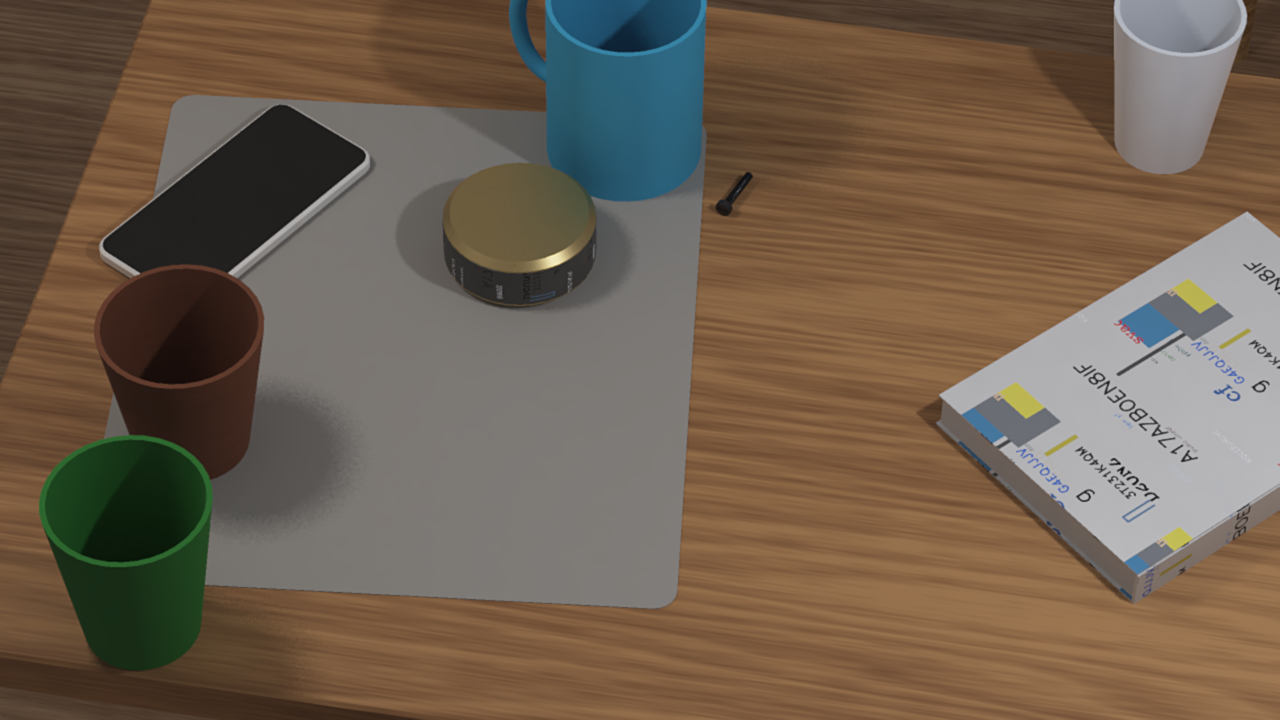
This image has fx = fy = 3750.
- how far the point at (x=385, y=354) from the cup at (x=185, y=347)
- 0.11 m.
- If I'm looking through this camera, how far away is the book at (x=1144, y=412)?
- 1.99 m.
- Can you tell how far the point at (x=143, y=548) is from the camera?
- 1.92 m.
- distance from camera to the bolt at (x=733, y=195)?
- 2.12 m.
